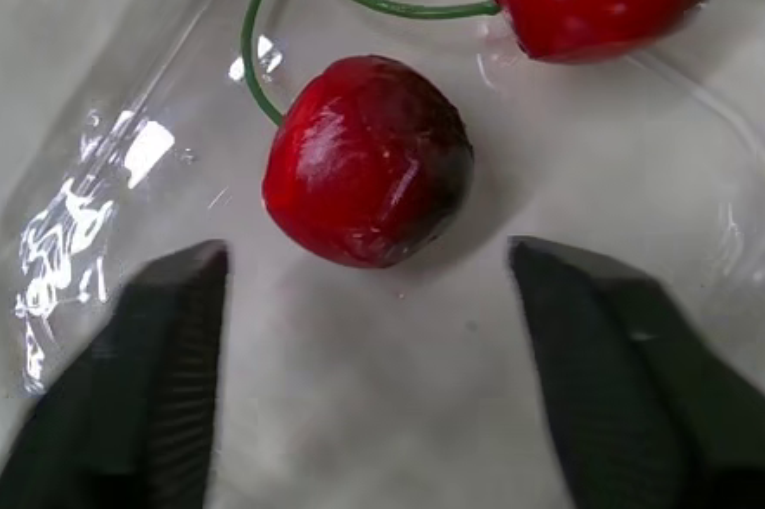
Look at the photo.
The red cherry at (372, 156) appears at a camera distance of 4 inches.
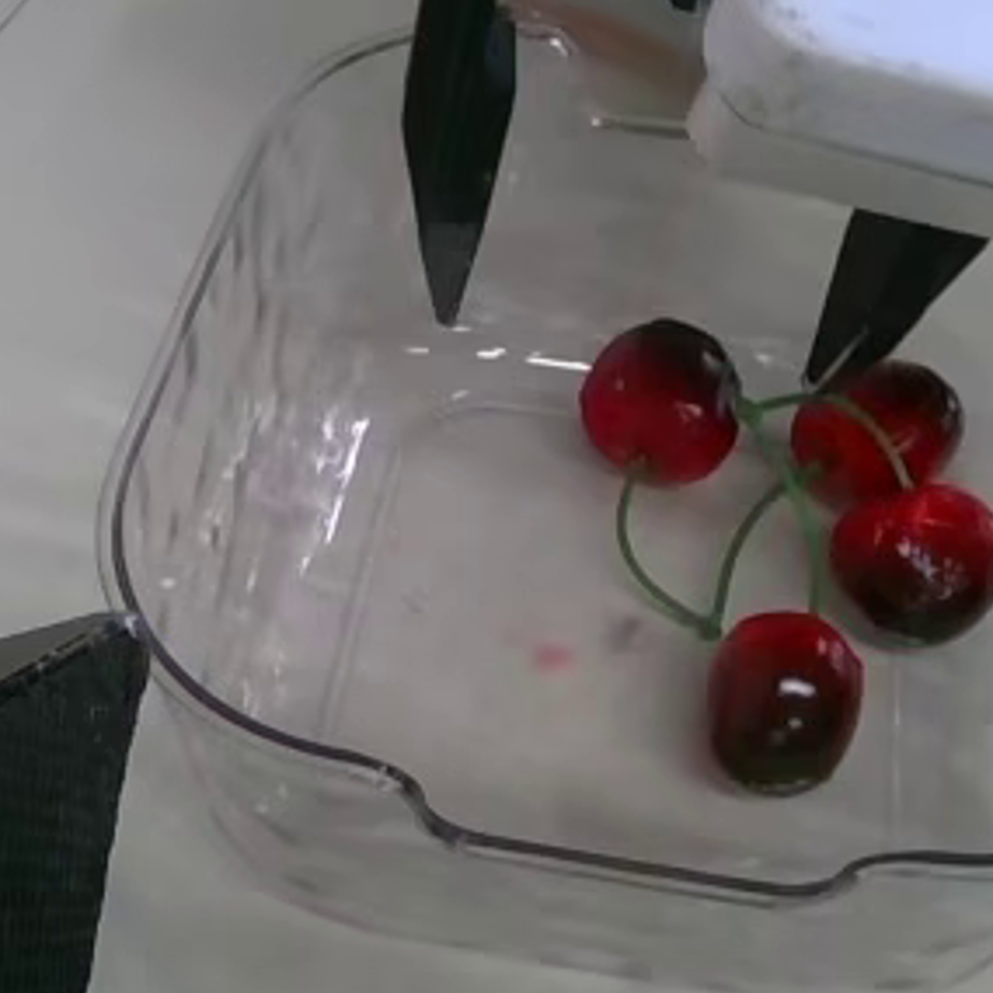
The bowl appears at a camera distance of 10 inches.
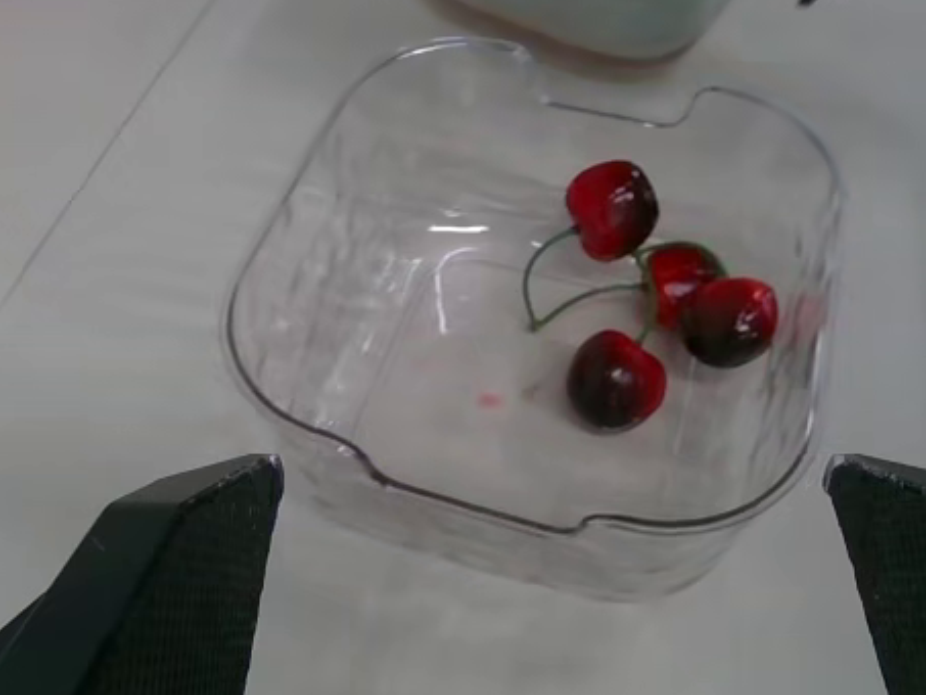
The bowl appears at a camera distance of 11 inches.
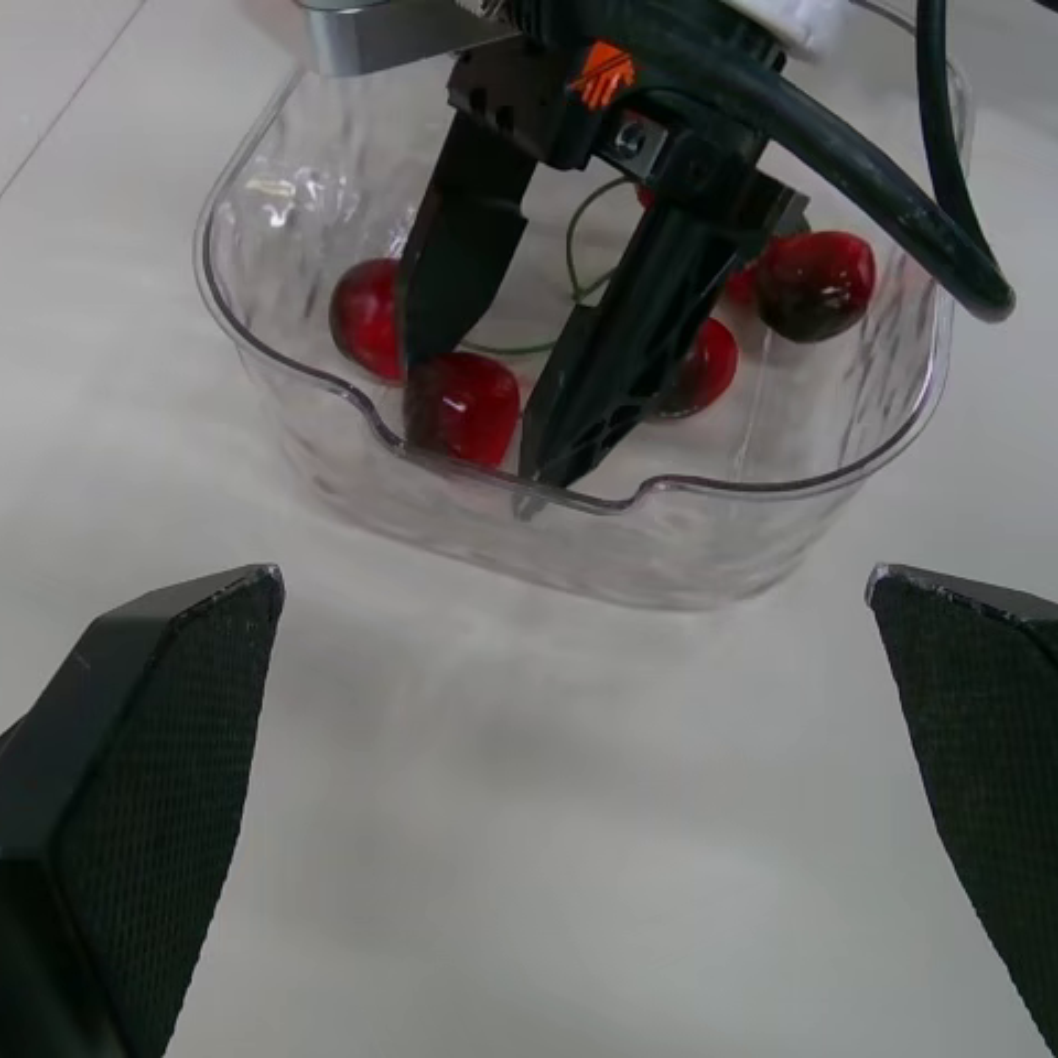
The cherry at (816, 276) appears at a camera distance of 9 inches.
